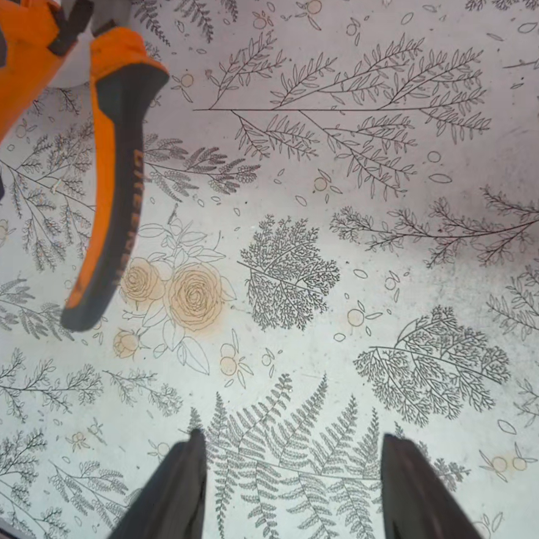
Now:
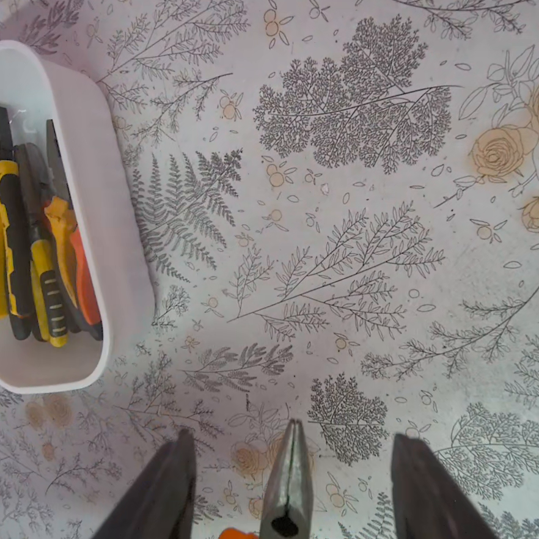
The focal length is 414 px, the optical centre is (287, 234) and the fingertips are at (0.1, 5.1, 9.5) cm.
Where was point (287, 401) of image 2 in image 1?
[223, 229]
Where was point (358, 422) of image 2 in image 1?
[297, 282]
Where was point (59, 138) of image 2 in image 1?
out of view
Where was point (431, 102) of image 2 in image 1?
out of view
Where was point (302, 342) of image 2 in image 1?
[274, 166]
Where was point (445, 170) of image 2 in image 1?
[535, 30]
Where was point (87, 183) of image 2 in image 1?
out of view
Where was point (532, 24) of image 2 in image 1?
out of view
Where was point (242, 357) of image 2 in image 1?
[192, 158]
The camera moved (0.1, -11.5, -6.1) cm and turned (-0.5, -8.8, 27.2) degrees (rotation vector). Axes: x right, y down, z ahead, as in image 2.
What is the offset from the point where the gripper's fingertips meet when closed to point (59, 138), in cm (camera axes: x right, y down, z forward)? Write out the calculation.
Same point in image 1: out of view, so can't triangulate
Depth by eye ≈ 28.4 cm
Right of the camera ≈ -15.7 cm
Down from the camera ≈ -6.1 cm
Offset = (right, down, depth) - fingertips = (-15.7, -6.1, 28.4) - (0.1, 5.1, 9.5) = (-15.8, -11.2, 18.9) cm
Is that point where the fingertips would close? no
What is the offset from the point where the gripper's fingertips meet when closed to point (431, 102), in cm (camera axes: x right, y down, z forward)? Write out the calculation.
Same point in image 1: out of view, so can't triangulate
Depth by eye ≈ 24.9 cm
Right of the camera ≈ 8.7 cm
Down from the camera ≈ -7.4 cm
Offset = (right, down, depth) - fingertips = (8.7, -7.4, 24.9) - (0.1, 5.1, 9.5) = (8.6, -12.5, 15.4) cm
Is that point where the fingertips would close? no
